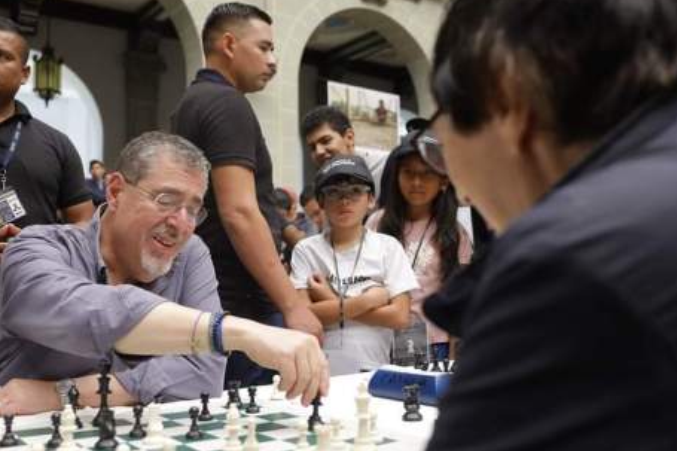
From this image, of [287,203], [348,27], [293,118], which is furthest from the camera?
[348,27]

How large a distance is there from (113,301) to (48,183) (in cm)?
141

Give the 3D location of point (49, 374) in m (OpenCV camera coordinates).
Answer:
(-0.73, 0.38, 1.95)

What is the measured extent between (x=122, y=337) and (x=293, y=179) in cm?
691

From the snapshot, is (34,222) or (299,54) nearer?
(34,222)

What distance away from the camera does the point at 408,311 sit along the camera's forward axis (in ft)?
10.0

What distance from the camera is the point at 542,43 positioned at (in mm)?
720

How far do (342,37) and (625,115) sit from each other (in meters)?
14.3

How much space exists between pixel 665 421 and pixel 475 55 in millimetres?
388

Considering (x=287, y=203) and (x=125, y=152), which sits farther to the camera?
(x=287, y=203)

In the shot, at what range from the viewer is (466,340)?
653 millimetres

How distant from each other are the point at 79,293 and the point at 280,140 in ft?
21.9

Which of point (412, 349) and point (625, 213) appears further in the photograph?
point (412, 349)

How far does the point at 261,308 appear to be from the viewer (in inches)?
116

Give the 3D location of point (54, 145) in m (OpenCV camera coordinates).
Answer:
(-1.13, -0.32, 3.06)

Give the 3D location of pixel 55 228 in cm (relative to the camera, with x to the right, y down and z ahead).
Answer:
(-77, 1, 209)

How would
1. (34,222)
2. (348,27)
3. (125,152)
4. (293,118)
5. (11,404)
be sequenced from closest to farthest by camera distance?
(11,404) < (125,152) < (34,222) < (293,118) < (348,27)

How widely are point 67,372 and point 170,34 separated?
12.6 m

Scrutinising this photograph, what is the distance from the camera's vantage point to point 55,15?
12777 millimetres

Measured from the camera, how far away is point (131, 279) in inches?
85.5

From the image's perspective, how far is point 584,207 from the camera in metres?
0.60

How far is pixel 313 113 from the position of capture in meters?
4.07

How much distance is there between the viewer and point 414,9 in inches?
393
